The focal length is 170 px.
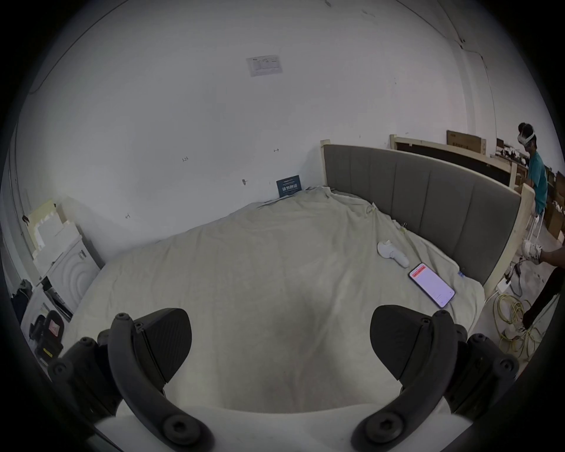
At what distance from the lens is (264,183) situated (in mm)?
1158

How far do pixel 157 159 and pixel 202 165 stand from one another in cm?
33.7

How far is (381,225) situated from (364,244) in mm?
133

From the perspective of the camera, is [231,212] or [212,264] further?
[231,212]

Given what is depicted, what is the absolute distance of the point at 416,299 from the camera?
337mm

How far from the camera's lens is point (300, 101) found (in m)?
0.95

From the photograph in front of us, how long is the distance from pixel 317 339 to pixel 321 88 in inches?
56.17

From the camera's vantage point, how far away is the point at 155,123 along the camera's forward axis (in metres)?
0.74

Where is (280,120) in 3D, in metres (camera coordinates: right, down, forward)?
(-0.018, -0.714, 0.988)

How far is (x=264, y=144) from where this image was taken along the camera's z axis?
40.85 inches

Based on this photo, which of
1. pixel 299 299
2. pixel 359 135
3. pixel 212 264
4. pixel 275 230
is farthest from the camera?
pixel 359 135

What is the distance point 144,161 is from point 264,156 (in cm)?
85.6

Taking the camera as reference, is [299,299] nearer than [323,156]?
Yes

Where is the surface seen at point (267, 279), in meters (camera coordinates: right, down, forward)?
(-0.050, 0.176, 0.535)

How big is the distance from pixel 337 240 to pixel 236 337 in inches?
18.87

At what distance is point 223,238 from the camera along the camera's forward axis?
2.726ft

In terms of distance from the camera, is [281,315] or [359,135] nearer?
[281,315]

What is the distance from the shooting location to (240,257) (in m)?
0.66

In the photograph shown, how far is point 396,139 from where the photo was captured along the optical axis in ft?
3.97

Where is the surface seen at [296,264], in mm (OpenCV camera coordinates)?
(46, 133, 564)

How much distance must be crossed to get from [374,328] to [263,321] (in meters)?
0.40

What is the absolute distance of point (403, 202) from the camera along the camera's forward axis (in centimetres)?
53.5

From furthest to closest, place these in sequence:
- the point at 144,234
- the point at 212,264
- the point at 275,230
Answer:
the point at 144,234, the point at 275,230, the point at 212,264
